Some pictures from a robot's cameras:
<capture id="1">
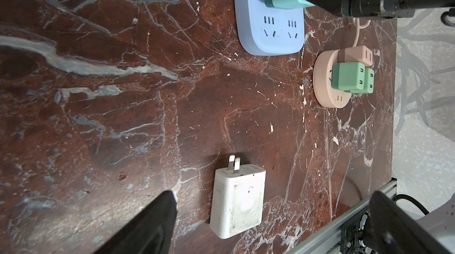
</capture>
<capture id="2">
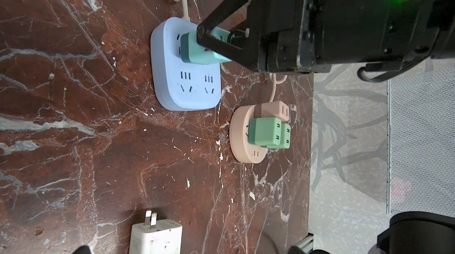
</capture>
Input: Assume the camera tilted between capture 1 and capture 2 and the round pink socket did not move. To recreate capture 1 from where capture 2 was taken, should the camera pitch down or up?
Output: down
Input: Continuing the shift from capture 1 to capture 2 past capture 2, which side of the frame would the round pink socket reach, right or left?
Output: left
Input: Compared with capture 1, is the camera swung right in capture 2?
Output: yes
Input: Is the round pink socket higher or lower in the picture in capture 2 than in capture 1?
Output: lower
